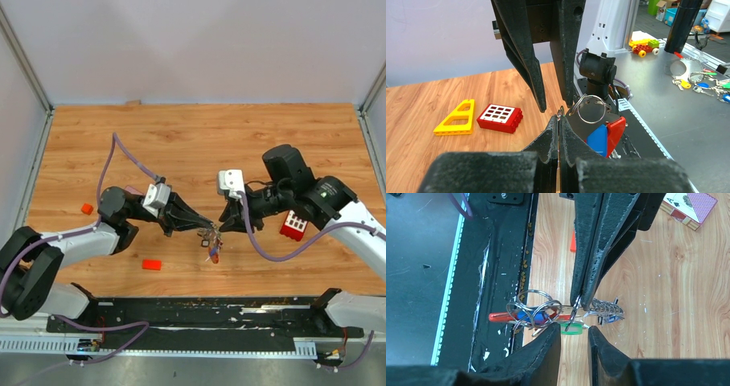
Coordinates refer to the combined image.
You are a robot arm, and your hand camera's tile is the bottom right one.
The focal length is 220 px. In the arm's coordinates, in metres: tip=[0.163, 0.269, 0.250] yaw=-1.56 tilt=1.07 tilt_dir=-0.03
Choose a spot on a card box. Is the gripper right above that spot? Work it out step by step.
Card box: at (691, 202)
Going straight down, the gripper lands at: (572, 339)
Offset right in the picture ~ 0.220 m
Offset up in the picture ~ 0.249 m
Picture right, in the arm's axes = (cos(yaw), sin(yaw)) = (cos(-1.56), sin(-1.56)) = (0.011, -1.000)
Picture up, in the arm's axes = (-sin(yaw), cos(yaw)) = (1.000, 0.011)
Move = offset right * picture right + offset up * picture up = 0.220 * (0.011, -1.000) + 0.249 * (1.000, 0.011) = (0.251, -0.217) m
Target = tip + move = (0.163, 0.269) + (0.251, -0.217) = (0.414, 0.052) m
Length of the move = sqrt(0.251**2 + (-0.217)**2) = 0.332 m
Lined up (within 0.02 m)? 0.332 >= 0.02, so no
